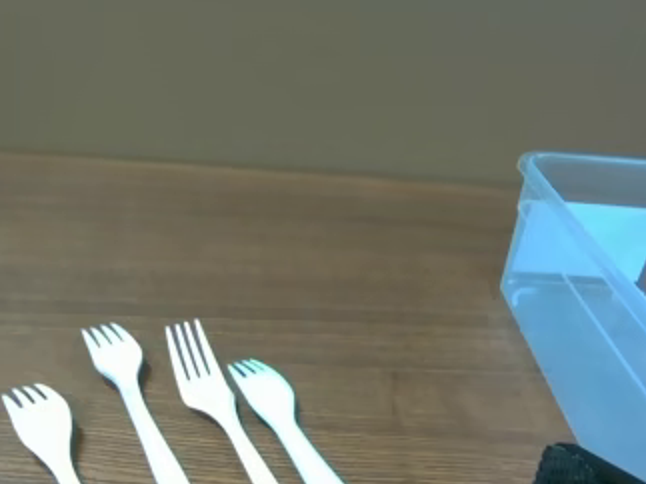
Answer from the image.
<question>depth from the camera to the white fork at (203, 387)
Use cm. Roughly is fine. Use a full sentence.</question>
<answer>Along the camera's viewing axis, the white fork at (203, 387) is 35 centimeters out.</answer>
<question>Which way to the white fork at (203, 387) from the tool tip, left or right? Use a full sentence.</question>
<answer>Measured against the claw, the white fork at (203, 387) lies left.</answer>
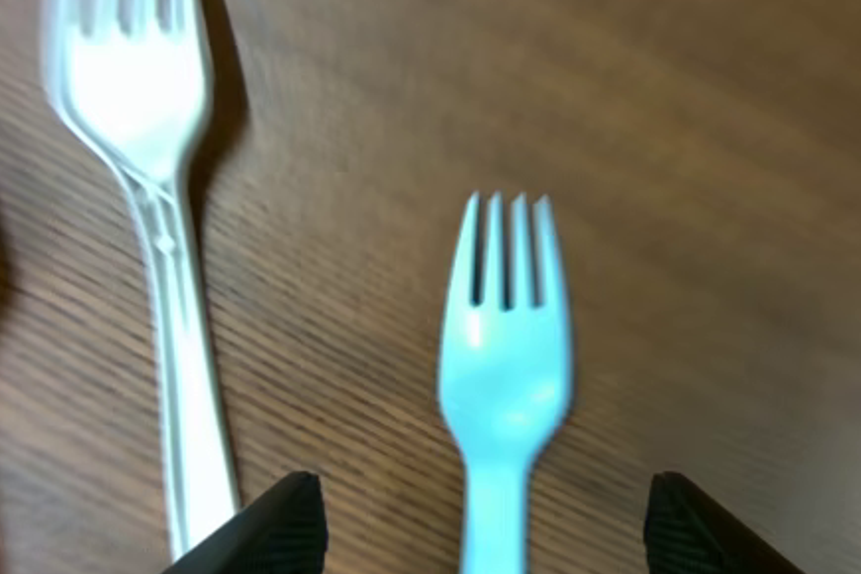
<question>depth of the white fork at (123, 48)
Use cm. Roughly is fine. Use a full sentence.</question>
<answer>Along the camera's viewing axis, the white fork at (123, 48) is 12 centimeters out.</answer>
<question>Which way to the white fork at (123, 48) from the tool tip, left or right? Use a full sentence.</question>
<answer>Measured against the claw, the white fork at (123, 48) lies left.</answer>
